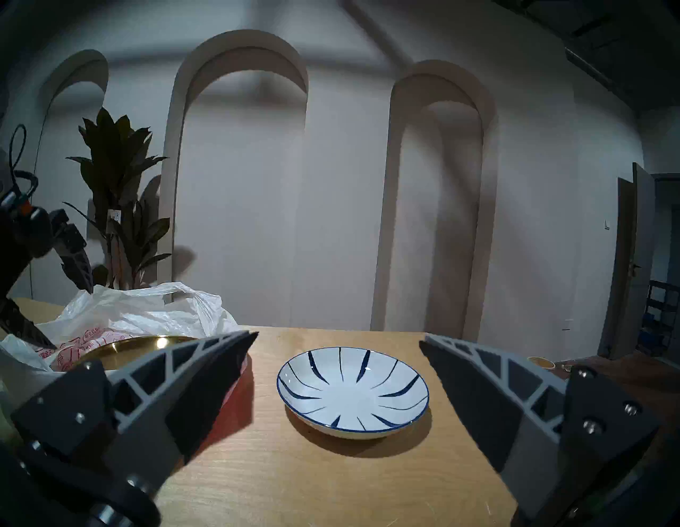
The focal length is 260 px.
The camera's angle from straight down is 84°.
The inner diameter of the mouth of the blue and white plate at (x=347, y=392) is 19.7 cm.
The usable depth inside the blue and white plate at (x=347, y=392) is 3.2 cm.
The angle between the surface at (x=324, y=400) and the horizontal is 3°.
